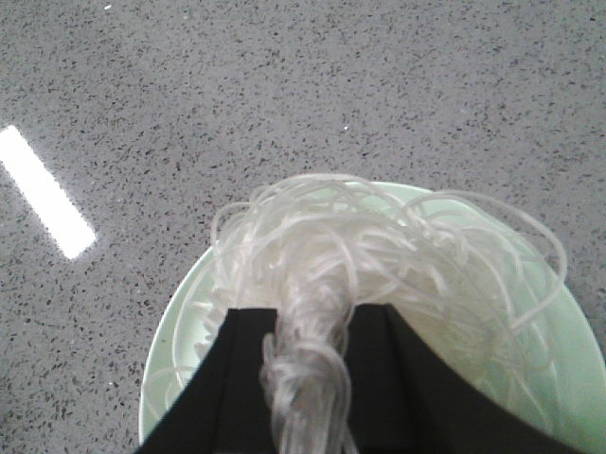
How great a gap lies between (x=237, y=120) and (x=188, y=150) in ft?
0.112

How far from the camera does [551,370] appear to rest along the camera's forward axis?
19.1cm

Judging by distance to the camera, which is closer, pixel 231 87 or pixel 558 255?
pixel 558 255

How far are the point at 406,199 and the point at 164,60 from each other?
0.629 ft

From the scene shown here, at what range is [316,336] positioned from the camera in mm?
100

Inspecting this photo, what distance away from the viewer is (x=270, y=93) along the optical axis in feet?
0.941

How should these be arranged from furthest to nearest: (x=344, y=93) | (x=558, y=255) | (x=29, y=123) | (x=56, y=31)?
(x=56, y=31) → (x=29, y=123) → (x=344, y=93) → (x=558, y=255)

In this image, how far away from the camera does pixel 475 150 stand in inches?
9.77

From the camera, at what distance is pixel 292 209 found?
17.4 cm

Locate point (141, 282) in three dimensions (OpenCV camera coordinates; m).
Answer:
(-0.083, 0.035, 0.245)

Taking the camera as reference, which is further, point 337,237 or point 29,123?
point 29,123

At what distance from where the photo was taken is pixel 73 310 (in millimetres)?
244

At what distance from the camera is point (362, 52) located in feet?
0.949

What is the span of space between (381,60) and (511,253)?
0.469ft

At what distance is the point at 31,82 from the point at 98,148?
3.32 inches

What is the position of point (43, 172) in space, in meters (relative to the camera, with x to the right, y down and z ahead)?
(-0.157, -0.027, 0.286)

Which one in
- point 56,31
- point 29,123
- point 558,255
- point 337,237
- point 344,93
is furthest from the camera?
point 56,31

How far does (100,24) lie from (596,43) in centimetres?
32.1

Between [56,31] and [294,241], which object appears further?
[56,31]

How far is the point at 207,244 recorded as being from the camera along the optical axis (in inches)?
9.79

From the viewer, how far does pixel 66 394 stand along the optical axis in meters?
0.226

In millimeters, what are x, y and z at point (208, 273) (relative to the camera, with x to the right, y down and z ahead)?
(-44, 28, 227)

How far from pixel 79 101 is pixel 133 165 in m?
0.070
